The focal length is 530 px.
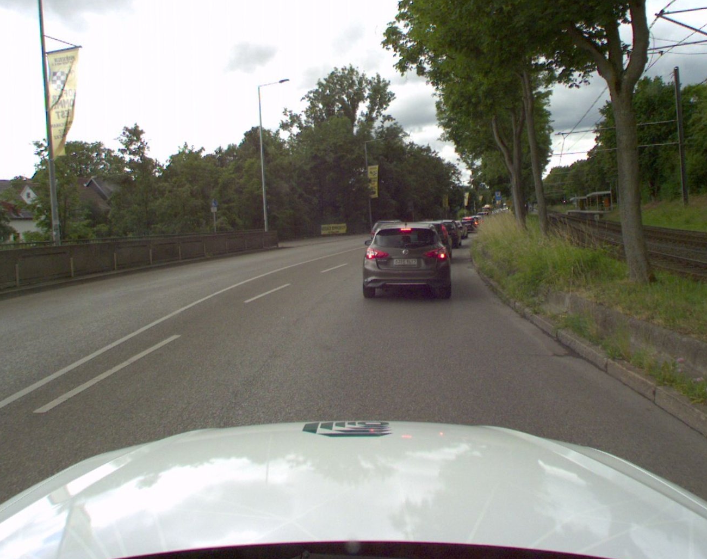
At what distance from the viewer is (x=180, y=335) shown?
7.44 m

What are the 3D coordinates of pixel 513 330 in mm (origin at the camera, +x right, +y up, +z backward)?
(2175, -669, -7411)

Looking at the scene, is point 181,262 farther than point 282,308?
Yes

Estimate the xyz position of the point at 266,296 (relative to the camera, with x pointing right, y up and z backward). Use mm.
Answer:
(-1855, -326, -11138)

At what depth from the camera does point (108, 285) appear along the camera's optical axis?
13.7m

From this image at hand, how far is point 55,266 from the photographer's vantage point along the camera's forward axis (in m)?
13.9

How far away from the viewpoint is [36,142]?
77.3 ft

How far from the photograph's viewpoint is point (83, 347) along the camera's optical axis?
6.77 meters

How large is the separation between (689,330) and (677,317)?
48 cm

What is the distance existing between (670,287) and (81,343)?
8.14 meters

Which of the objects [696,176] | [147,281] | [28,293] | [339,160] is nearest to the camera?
[28,293]

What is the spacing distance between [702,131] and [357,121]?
47.5m

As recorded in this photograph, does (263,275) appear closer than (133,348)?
No

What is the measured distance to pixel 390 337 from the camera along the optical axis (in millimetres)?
7130

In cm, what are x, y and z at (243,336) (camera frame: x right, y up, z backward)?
(-152, -75, -732)

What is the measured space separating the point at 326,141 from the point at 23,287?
52731 mm

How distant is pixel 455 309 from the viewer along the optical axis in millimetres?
9232

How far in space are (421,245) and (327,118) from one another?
215 ft

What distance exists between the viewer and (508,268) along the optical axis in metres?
11.7

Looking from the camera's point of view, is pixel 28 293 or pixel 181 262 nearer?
pixel 28 293

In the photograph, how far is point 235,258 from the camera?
23.0 meters

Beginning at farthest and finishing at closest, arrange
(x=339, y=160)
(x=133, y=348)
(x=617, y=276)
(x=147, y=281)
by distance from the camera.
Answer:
1. (x=339, y=160)
2. (x=147, y=281)
3. (x=617, y=276)
4. (x=133, y=348)

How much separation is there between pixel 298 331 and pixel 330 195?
161 ft
